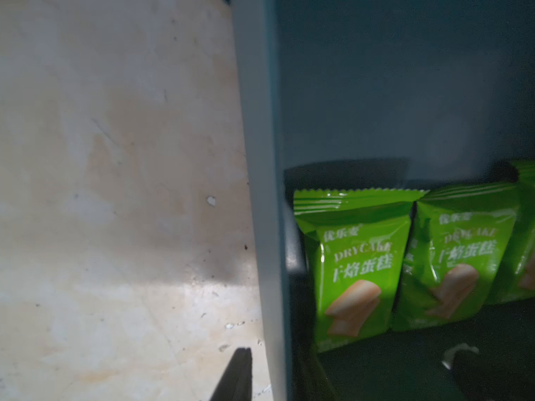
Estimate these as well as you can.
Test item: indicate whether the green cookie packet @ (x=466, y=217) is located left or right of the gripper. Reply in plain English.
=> Horizontally, the green cookie packet @ (x=466, y=217) is offset from the gripper to the right.
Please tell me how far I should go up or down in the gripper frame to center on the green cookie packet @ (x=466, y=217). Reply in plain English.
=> For the arm to point straight at the green cookie packet @ (x=466, y=217), its up/down shift in the gripper's frame is 4.5 cm up.
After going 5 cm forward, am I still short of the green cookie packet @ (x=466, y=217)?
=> nope
